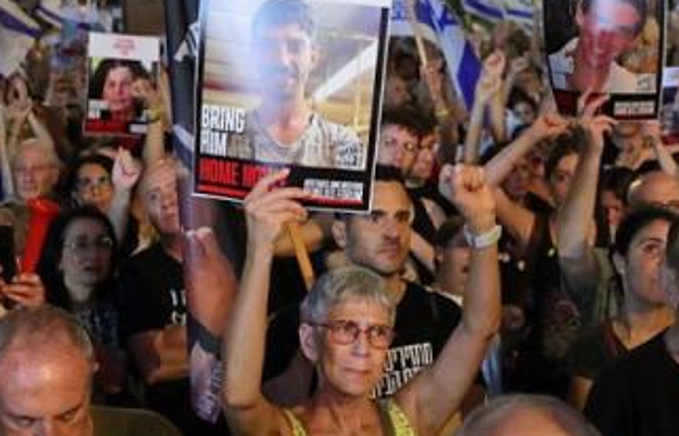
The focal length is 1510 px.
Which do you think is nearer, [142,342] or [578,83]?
[142,342]

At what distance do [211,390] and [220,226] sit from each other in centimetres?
65

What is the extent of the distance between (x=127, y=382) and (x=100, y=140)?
606cm

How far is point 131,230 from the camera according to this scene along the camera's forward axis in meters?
7.49

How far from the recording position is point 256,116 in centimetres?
480

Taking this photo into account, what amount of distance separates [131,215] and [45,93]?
37.9ft

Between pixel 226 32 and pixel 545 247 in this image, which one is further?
pixel 545 247

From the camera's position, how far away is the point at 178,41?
5.36 m

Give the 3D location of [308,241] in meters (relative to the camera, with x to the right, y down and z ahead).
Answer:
(-0.13, 0.10, 6.40)

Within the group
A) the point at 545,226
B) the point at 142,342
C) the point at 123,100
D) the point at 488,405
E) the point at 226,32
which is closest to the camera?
the point at 488,405

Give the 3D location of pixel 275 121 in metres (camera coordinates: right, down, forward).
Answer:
(-0.20, -0.31, 4.80)

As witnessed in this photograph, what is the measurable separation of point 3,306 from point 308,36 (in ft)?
5.10

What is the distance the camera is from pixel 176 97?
212 inches

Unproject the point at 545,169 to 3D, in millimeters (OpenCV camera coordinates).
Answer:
(1123, -265, 8212)

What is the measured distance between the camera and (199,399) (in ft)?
16.6

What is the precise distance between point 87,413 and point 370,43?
1572mm

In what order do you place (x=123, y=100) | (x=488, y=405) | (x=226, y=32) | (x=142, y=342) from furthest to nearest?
(x=123, y=100)
(x=142, y=342)
(x=226, y=32)
(x=488, y=405)

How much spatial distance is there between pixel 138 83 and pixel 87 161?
2519 millimetres

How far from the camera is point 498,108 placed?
959 centimetres

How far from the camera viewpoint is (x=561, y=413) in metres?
2.94

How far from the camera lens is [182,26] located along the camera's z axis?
541 centimetres

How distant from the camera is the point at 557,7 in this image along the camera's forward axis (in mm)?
7907

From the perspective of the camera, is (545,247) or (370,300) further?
(545,247)
